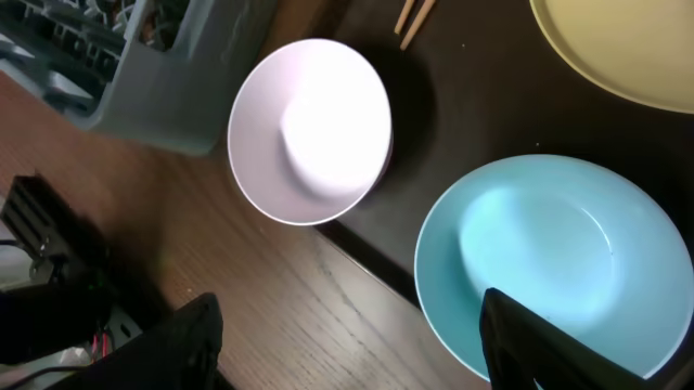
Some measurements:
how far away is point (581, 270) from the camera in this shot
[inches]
About 8 inches.

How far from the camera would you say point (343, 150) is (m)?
About 0.26 meters.

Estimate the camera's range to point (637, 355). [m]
About 0.16 meters.

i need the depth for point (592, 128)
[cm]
About 20 centimeters.

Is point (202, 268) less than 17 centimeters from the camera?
No.

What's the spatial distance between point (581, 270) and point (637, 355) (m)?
About 0.05 meters.

